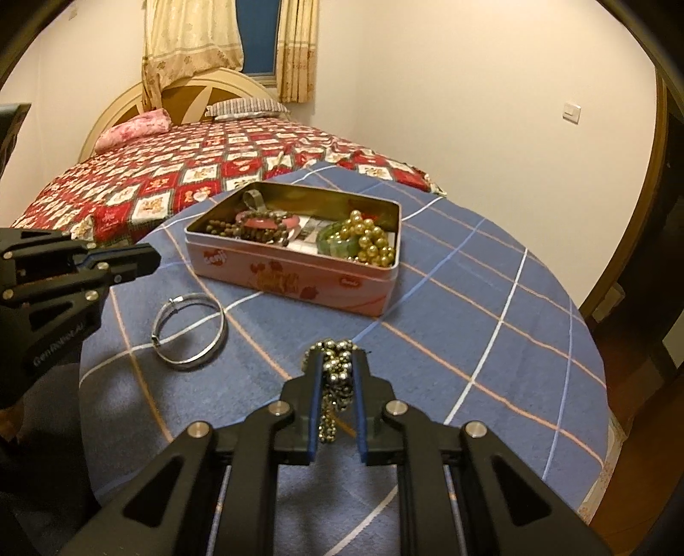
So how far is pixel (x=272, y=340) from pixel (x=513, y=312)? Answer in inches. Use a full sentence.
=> The distance from pixel (x=272, y=340) to pixel (x=513, y=312) is 9.7 in.
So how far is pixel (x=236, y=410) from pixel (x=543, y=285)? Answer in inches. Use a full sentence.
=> The distance from pixel (x=236, y=410) to pixel (x=543, y=285) is 15.0 in.
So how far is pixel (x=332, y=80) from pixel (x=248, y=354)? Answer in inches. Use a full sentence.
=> The distance from pixel (x=332, y=80) to pixel (x=248, y=354) is 104.5 in.
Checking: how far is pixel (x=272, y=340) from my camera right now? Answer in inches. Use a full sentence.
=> The range from the camera to pixel (x=272, y=340) is 7.6 in.
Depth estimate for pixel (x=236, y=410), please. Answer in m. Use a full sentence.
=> The range from the camera to pixel (x=236, y=410) is 0.146 m.
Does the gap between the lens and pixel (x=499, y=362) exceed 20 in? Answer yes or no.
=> No
